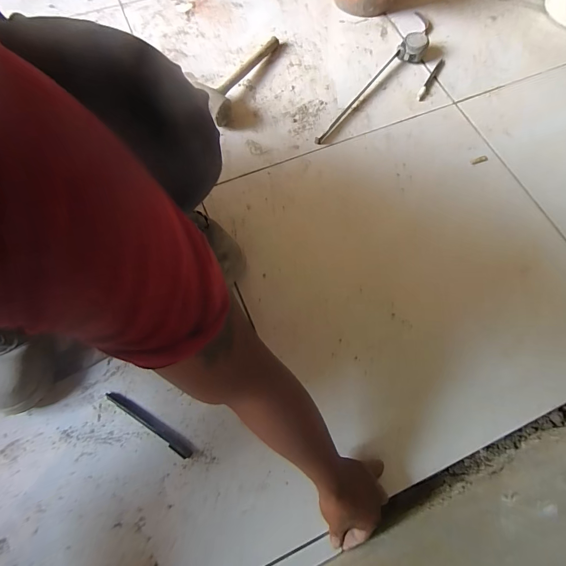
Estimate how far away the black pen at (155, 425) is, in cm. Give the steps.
Opposite edges: (111, 392), (192, 455)
Actual size across the line of sight ≈ 15.4 cm
Size in pixels = sqrt((192 - 111)^2 + (455 - 392)^2) = 103 px
Focal length ≈ 330 px
Distance from the camera = focal length * actual size / size in pixels = 330 * 15.4 / 103 = 49.3 cm
